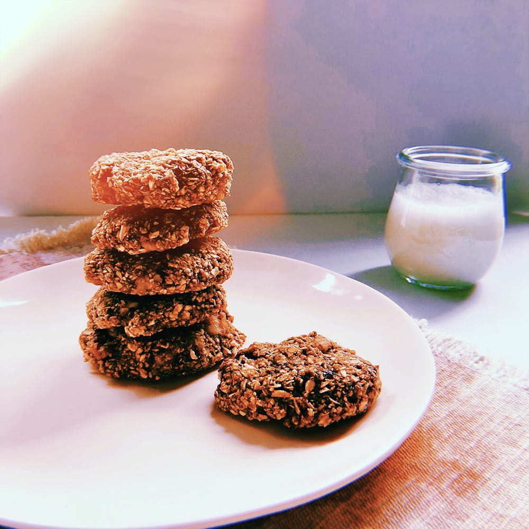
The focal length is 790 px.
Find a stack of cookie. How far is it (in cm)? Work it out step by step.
Pixel: (160, 264)
Endpoints: (154, 379), (166, 150)
Apparent size = sqrt((166 - 154)^2 + (379 - 150)^2) = 229 px
Actual size ≈ 9.8 cm
Distance = focal length * actual size / apparent size = 790 * 9.8 / 229 = 33.8 cm
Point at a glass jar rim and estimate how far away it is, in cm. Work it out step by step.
Pixel: (454, 160)
Endpoints: (397, 155), (510, 164)
Apparent size = sqrt((510 - 397)^2 + (164 - 155)^2) = 113 px
Actual size ≈ 6.9 cm
Distance = focal length * actual size / apparent size = 790 * 6.9 / 113 = 48.2 cm
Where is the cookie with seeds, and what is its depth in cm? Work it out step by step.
Pixel: (297, 382)
Endpoints: (218, 385), (380, 382)
Apparent size = sqrt((380 - 218)^2 + (385 - 382)^2) = 162 px
Actual size ≈ 6.3 cm
Distance = focal length * actual size / apparent size = 790 * 6.3 / 162 = 30.7 cm
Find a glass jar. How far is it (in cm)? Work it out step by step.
Pixel: (446, 215)
Endpoints: (431, 287), (461, 147)
Apparent size = sqrt((461 - 431)^2 + (287 - 147)^2) = 143 px
Actual size ≈ 8.2 cm
Distance = focal length * actual size / apparent size = 790 * 8.2 / 143 = 45.3 cm
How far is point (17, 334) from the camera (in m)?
0.363
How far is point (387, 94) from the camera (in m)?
0.602
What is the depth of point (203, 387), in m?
0.336
